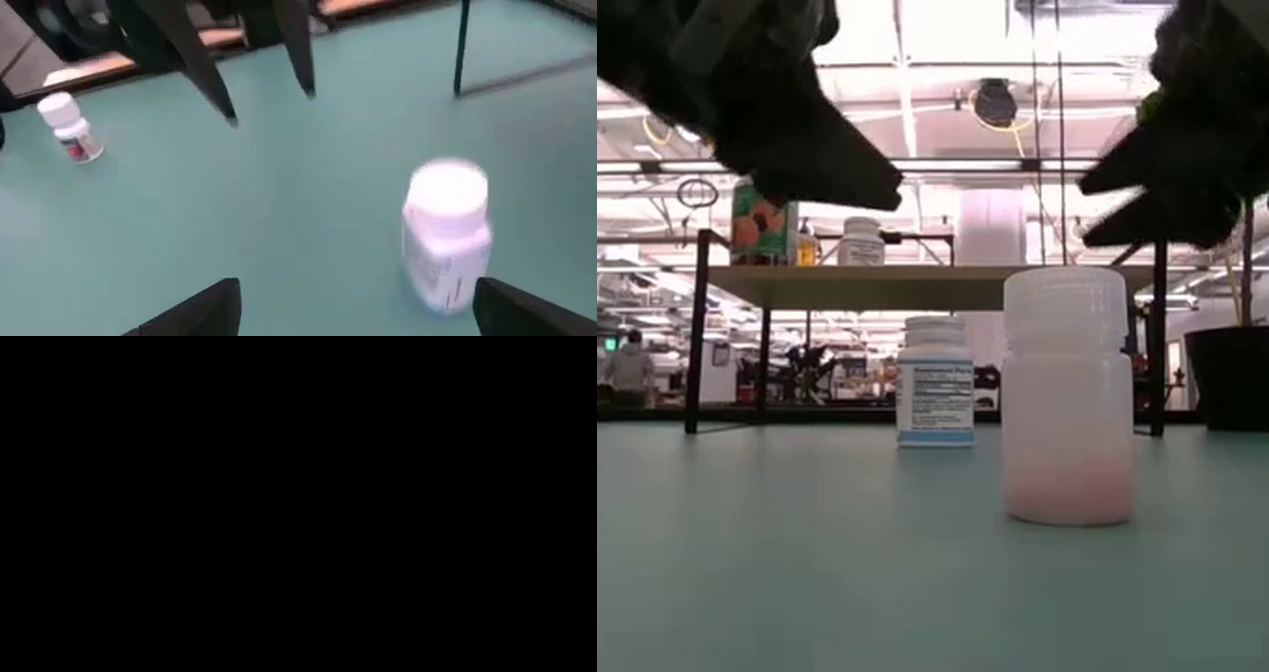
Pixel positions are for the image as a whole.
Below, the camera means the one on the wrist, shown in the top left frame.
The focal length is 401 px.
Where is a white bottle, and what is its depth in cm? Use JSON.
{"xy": [448, 232], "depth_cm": 19.8}
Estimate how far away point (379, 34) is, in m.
0.530
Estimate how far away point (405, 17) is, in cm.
55.7
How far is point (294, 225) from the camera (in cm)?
31.7
